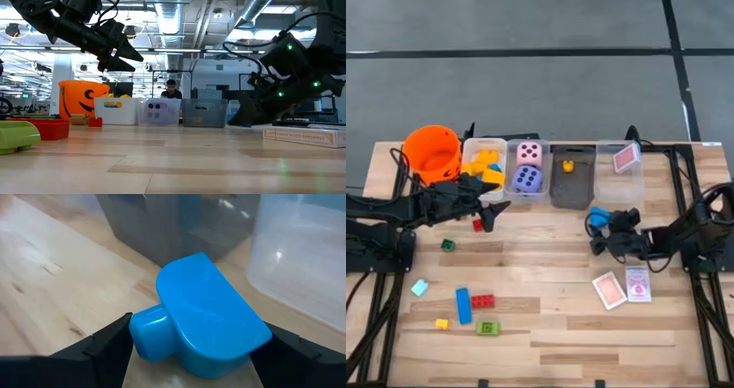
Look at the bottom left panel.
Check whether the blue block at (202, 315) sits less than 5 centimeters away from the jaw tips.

Yes

